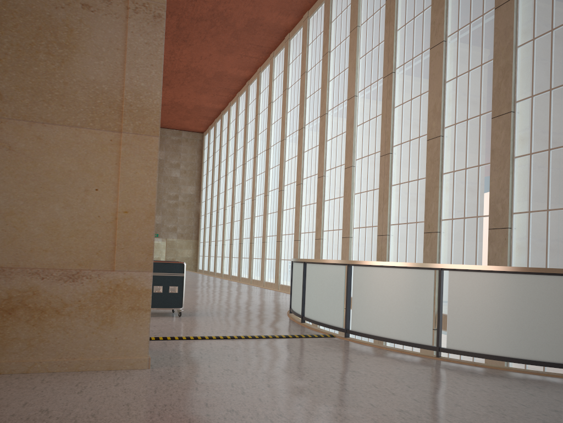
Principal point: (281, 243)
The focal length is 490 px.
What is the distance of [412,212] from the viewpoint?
19.3m

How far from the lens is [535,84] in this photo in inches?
552

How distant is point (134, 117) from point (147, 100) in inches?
13.0

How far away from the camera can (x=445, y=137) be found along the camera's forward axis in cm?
1768

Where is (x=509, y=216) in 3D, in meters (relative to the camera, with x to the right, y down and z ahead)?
(6.82, -0.81, 14.53)

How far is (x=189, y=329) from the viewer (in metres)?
11.4

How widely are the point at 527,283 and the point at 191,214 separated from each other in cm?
5559

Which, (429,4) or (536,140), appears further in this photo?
(429,4)

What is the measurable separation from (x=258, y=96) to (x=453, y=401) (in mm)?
36503

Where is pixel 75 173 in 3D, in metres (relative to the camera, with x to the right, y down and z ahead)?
(-2.99, -1.01, 7.07)

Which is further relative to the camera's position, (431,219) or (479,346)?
(431,219)

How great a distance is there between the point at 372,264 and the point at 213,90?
39344mm

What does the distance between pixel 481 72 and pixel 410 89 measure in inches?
160

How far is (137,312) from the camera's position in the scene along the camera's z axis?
7307 mm

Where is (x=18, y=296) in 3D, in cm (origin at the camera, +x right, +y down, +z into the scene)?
(-365, 74, 677)

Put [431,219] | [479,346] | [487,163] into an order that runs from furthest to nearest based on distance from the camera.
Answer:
[431,219]
[487,163]
[479,346]

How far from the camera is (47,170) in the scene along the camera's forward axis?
694 cm

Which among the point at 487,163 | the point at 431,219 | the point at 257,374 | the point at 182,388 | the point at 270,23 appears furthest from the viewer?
the point at 270,23

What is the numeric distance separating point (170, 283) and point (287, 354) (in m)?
5.74

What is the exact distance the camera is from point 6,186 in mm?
6759

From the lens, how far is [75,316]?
7010mm

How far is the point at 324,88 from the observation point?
90.5ft
